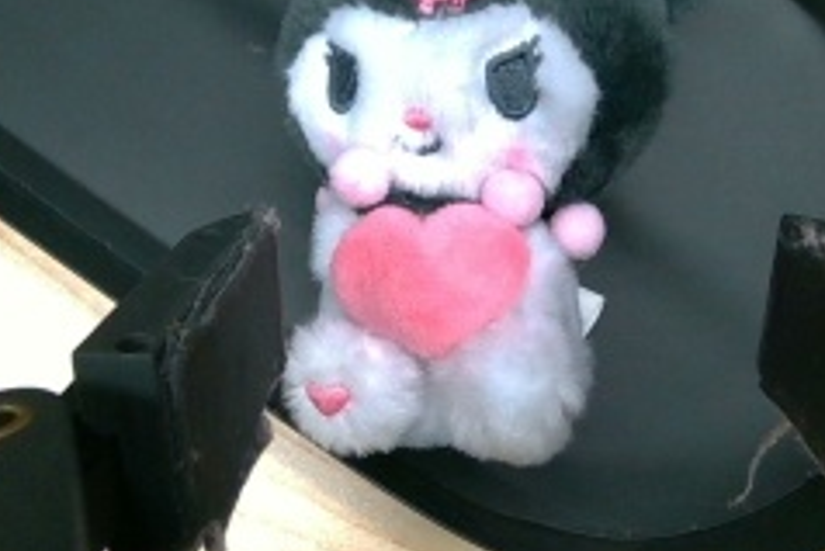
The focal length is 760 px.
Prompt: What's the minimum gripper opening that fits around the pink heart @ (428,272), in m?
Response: Around 0.03 metres across.

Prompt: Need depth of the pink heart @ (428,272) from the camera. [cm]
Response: The camera is 12 centimetres from the pink heart @ (428,272).

